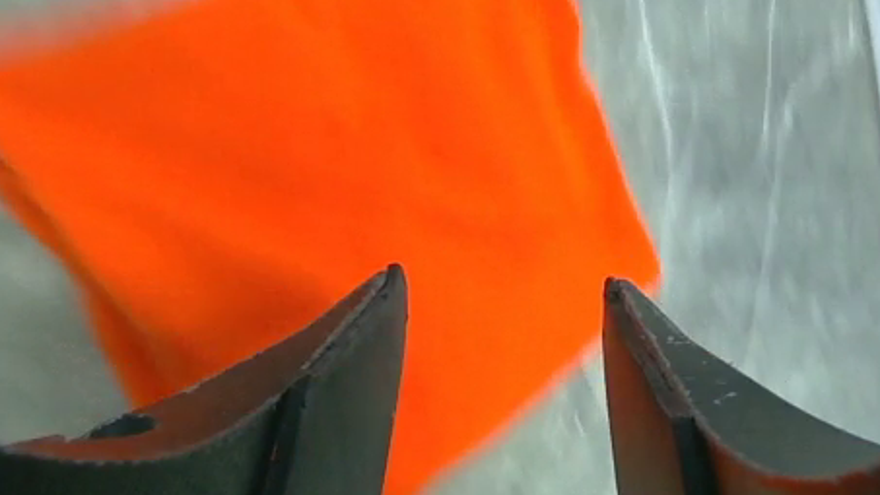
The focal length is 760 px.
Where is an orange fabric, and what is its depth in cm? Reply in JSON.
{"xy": [228, 152], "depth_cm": 25.3}
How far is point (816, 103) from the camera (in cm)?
56.8
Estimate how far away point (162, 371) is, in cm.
23.8
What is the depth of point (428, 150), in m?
0.30
